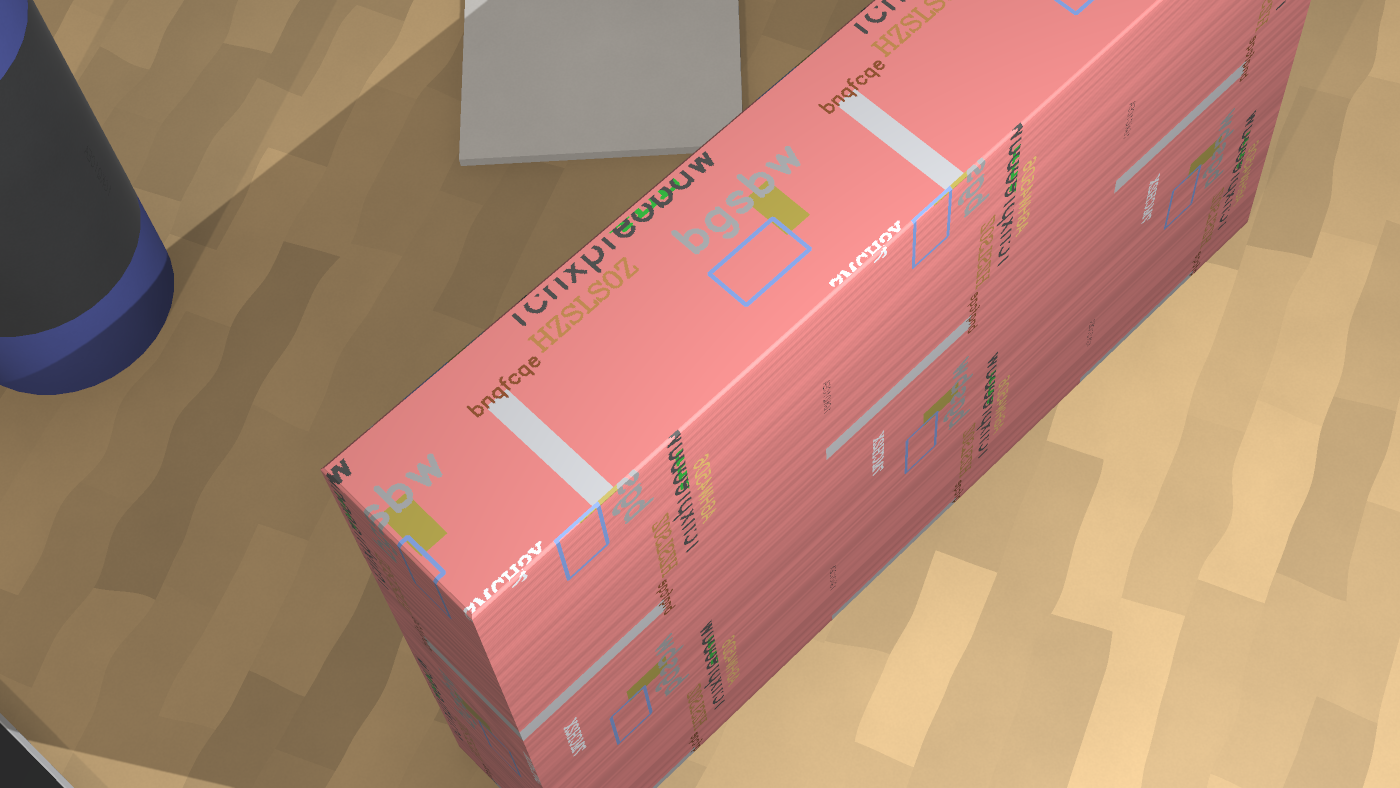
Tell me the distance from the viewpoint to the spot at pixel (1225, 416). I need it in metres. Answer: 0.706 m
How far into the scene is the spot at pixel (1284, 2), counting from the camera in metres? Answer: 0.617 m
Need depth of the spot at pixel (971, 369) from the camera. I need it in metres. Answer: 0.623 m
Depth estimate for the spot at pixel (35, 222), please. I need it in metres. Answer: 0.661 m
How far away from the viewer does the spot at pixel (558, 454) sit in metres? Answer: 0.497 m
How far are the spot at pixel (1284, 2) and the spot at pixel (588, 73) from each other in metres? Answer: 0.263 m
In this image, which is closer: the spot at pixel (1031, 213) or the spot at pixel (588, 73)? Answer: the spot at pixel (1031, 213)
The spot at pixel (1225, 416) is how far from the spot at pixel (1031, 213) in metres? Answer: 0.164 m
